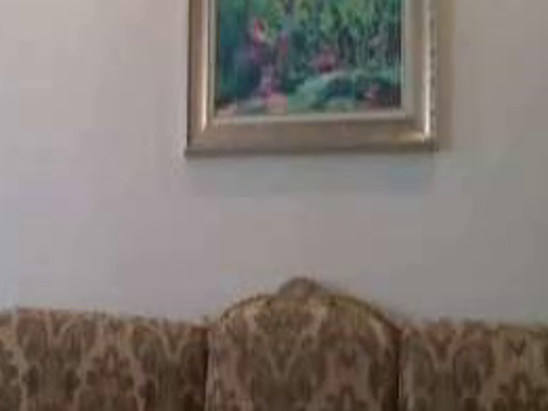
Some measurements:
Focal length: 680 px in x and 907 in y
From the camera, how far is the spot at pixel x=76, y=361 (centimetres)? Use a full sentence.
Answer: Measured from the camera, the spot at pixel x=76, y=361 is 192.6 centimetres away.
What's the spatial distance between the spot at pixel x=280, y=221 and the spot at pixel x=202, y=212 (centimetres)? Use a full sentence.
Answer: The real-world distance between the spot at pixel x=280, y=221 and the spot at pixel x=202, y=212 is approximately 25.6 centimetres.
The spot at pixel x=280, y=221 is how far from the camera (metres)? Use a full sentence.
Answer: From the viewpoint of this photo, the spot at pixel x=280, y=221 is 2.241 metres away.
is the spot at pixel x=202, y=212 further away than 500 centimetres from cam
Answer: Nope
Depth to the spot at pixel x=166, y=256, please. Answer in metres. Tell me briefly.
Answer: The depth of the spot at pixel x=166, y=256 is 2.251 metres.
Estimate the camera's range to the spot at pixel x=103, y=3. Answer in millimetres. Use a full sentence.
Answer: In this image, the depth of the spot at pixel x=103, y=3 is roughly 2380 millimetres.
